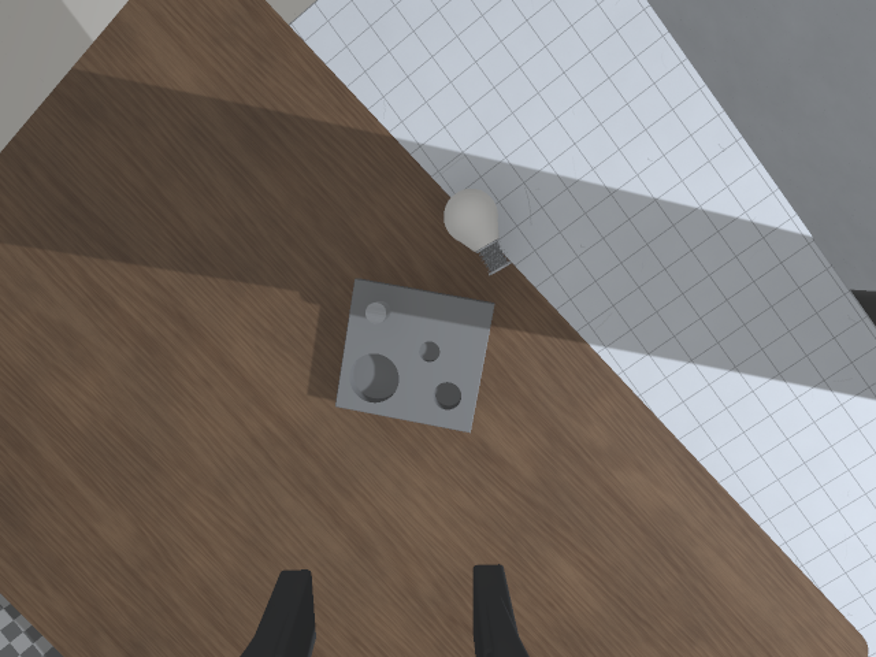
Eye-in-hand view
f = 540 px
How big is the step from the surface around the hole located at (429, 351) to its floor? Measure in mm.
6
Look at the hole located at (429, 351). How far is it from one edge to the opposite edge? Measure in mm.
13
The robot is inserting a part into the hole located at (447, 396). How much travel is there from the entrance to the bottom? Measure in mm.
11
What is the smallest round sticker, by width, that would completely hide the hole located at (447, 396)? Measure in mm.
18
